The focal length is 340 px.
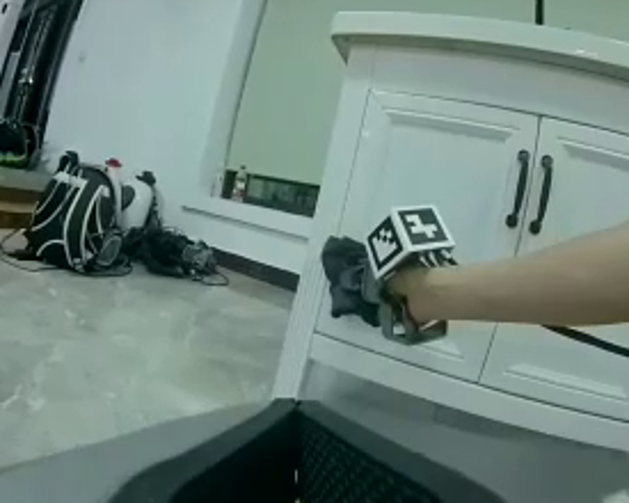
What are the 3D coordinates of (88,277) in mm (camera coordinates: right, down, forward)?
(-827, 105, 1110)

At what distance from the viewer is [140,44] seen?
2.19 metres

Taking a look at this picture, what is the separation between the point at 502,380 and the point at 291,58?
198.3 centimetres

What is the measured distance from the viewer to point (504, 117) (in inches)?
19.28

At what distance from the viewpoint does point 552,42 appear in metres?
0.43

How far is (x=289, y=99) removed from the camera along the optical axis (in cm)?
188.3

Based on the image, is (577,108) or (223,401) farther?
(223,401)

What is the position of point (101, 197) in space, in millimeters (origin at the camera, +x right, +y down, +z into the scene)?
(-783, -195, 1123)

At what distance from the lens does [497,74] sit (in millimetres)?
488

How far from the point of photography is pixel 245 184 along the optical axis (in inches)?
78.78

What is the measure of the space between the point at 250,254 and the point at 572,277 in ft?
5.41

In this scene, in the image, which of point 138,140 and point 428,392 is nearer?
point 428,392

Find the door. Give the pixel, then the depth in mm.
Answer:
(456, 195), 523 mm

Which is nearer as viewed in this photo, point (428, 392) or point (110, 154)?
point (428, 392)

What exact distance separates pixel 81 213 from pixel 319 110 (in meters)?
1.31

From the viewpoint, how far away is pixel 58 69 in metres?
3.11

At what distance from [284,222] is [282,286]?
13.03 inches

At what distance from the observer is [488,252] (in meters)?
0.51
